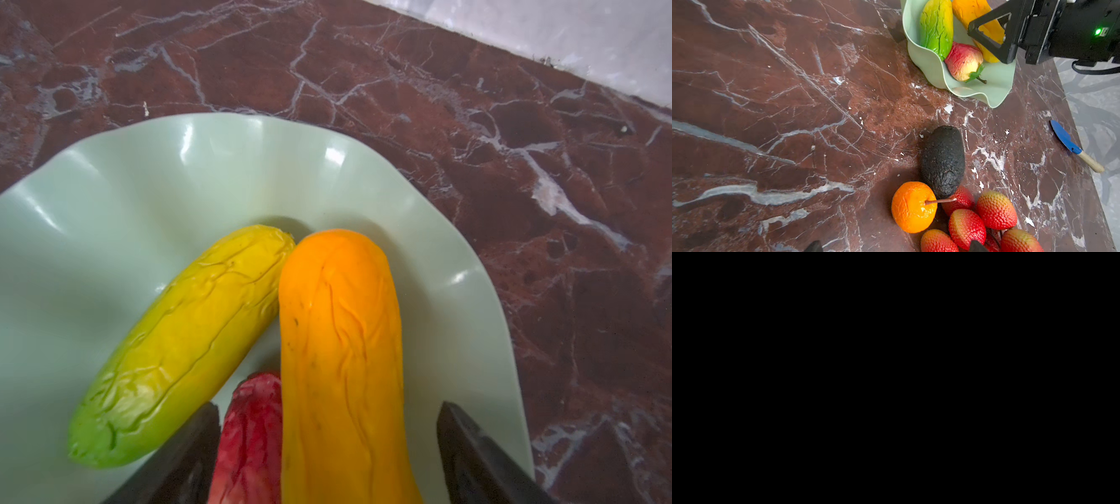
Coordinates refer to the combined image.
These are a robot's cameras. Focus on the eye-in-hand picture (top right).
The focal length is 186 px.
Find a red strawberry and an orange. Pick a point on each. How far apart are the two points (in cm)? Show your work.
Red strawberry: pixel (963, 61), depth ≈ 28.7 cm
Orange: pixel (913, 206), depth ≈ 17.9 cm
Difference in the image plane ≈ 19.7 cm
Depth difference = 28.7 − 17.9 = 10.8 cm
Straight-line distance = √(difference in the image plane² + depth difference²) = √(19.7² + 10.8²) = 22.5 cm
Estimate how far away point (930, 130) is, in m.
0.267
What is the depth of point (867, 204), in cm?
19.5
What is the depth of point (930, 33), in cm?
25.5
